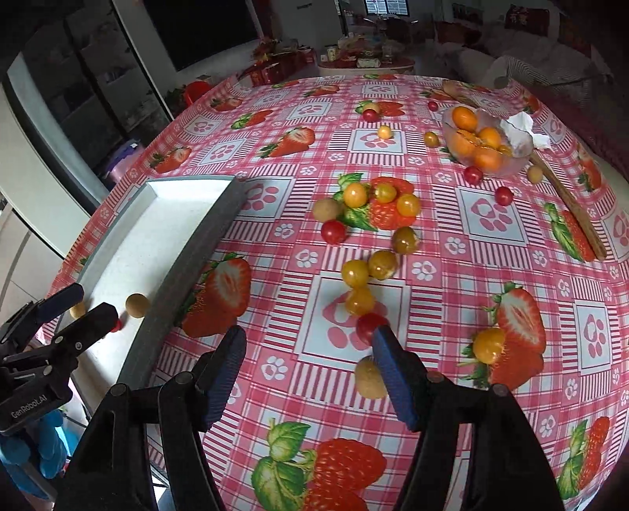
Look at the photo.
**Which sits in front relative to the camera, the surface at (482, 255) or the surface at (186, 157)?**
the surface at (482, 255)

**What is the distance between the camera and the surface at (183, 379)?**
about 7.0 centimetres

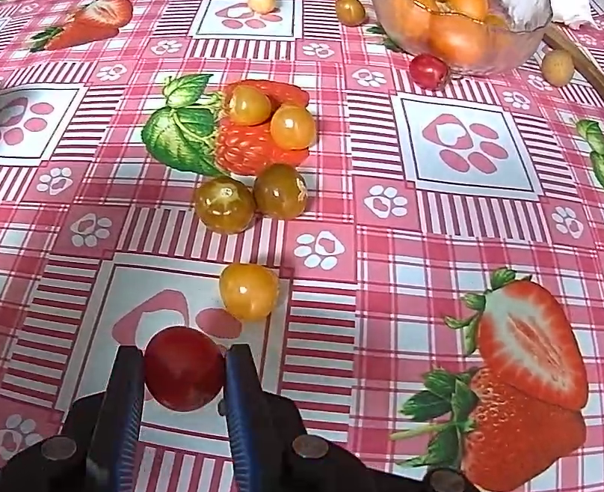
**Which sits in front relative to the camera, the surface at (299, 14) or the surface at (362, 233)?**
the surface at (362, 233)

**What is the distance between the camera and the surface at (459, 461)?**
about 13.9 centimetres

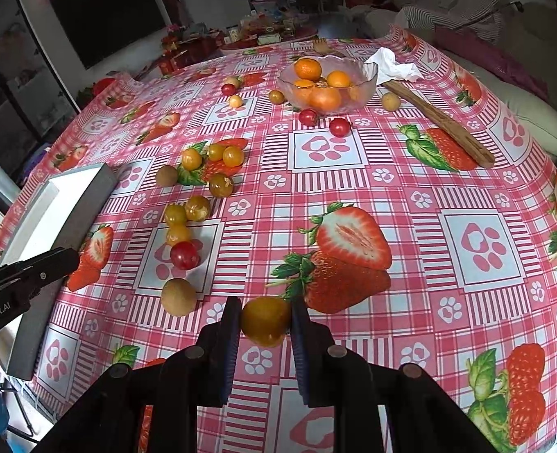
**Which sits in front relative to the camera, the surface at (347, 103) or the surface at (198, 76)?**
the surface at (347, 103)

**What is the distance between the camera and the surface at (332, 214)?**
about 19.1 centimetres

